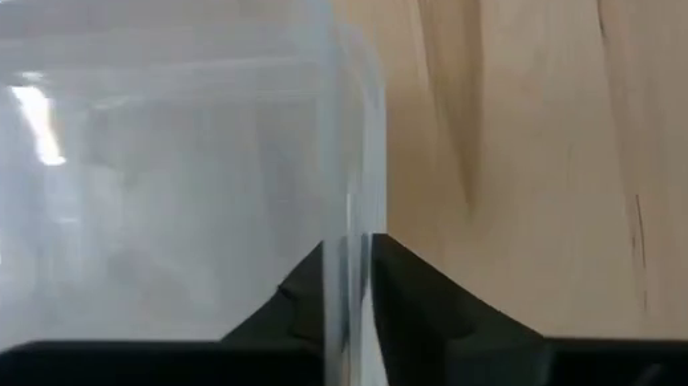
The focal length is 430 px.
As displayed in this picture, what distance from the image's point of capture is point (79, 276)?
0.836 ft

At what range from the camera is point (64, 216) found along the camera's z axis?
0.834 feet

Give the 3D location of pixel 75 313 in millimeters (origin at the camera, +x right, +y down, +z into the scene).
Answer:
(-165, 74, 256)

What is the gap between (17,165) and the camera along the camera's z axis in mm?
256

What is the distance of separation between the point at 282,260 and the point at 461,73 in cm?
14.1

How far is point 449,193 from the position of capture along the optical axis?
0.24 m

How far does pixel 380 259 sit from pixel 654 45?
0.22m

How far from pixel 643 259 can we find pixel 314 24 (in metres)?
0.21

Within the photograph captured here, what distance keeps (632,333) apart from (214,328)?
0.23 metres

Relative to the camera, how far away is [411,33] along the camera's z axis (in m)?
0.23

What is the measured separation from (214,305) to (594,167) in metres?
0.22

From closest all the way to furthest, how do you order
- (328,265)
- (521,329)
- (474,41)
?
(521,329)
(328,265)
(474,41)

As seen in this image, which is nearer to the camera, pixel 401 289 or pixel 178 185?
pixel 401 289

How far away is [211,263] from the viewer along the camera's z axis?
0.804 feet

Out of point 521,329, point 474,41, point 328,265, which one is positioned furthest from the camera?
point 474,41

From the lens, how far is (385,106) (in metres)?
0.24

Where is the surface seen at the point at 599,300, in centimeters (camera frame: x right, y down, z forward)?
(13.4, 5.7, 23.3)

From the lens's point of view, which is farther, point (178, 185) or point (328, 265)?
point (178, 185)

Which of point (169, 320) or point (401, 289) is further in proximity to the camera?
point (169, 320)

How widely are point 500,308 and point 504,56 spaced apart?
0.443 ft

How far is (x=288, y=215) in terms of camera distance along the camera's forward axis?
239 mm

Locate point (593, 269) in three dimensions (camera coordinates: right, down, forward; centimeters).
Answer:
(13.1, 4.0, 23.2)

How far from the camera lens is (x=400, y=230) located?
0.790 feet
